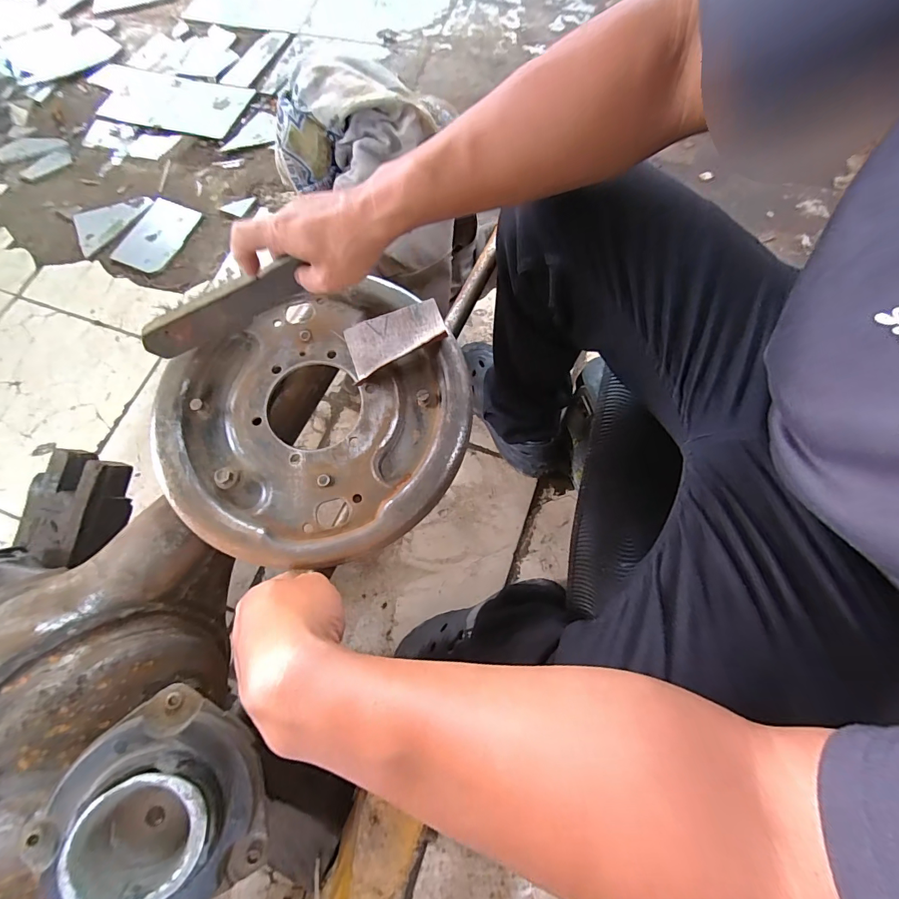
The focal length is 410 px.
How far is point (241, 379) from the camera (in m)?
0.385
